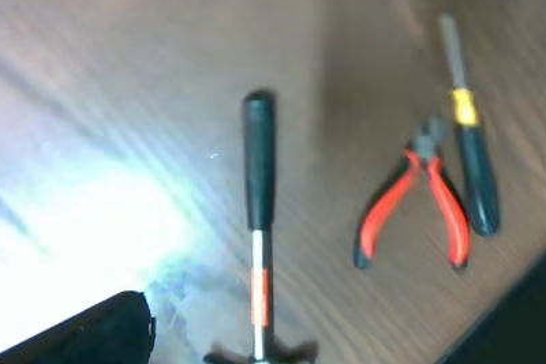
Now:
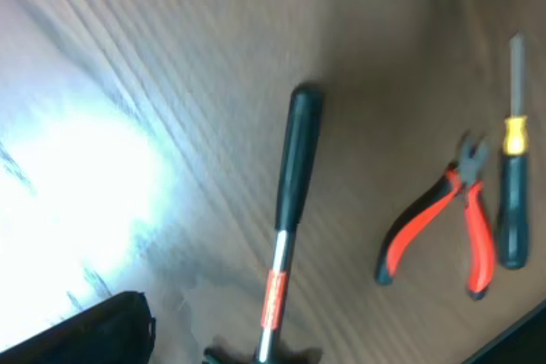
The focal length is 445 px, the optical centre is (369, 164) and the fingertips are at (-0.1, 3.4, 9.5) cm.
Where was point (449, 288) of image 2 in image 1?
[432, 263]
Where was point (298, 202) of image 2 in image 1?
[267, 202]
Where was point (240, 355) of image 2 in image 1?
[239, 357]
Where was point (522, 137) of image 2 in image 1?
[471, 106]
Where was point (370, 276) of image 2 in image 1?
[350, 262]
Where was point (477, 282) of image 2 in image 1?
[456, 255]
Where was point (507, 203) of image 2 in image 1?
[469, 173]
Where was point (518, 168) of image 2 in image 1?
[473, 137]
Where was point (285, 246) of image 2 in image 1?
[263, 244]
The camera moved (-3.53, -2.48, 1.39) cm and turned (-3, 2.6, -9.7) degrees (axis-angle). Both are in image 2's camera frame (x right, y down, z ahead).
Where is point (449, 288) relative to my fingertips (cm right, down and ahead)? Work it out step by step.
Match in image 1: (432, 263)
Lens distortion: small
Without the rotation = (432, 263) rotated by (3, -2.6, 9.7) degrees = (396, 246)
Shift in x = 396 - 449 = -53 px
Pixels from centre = 396 - 369 = 27 px
Depth = (focal length · move right - pixels from centre · move ahead) / shift = (445 · (-3.53) - 27 · 1.39) / (-53) = (-1570.85 - 37.53) / (-53) = -1608.38 / (-53) = 30.3 cm
Right of the camera = (x - centre x) · depth / focal length = (449 - 369) · 30.3 / 445 = 5.4 cm
Down from the camera = (y - centre y) · depth / focal length = (288 - 164) · 30.3 / 445 = 8.4 cm
Offset = (right, down, depth) - fingertips = (5.4, 8.4, 30.3) - (-0.1, 3.4, 9.5) = (5.5, 5.0, 20.8) cm
Between the fingers? no
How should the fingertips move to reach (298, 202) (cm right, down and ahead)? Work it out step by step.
Match in image 1: (267, 202)
Lens distortion: small
Without the rotation = (267, 202) rotated by (3, -2.6, 9.7) degrees = (243, 159)
Shift in x = 243 - 298 = -55 px
Pixels from centre = 243 - 369 = -126 px
Depth = (focal length · move right - pixels from centre · move ahead) / shift = (445 · (-3.53) - (-126) · 1.39) / (-55) = (-1570.85 - (-175.14)) / (-55) = -1395.71 / (-55) = 25.4 cm
Right of the camera = (x - centre x) · depth / focal length = (298 - 369) · 25.4 / 445 = -4.1 cm
Down from the camera = (y - centre y) · depth / focal length = (202 - 164) · 25.4 / 445 = 2.2 cm
Offset = (right, down, depth) - fingertips = (-4.1, 2.2, 25.4) - (-0.1, 3.4, 9.5) = (-4.0, -1.2, 15.9) cm
Between the fingers? no
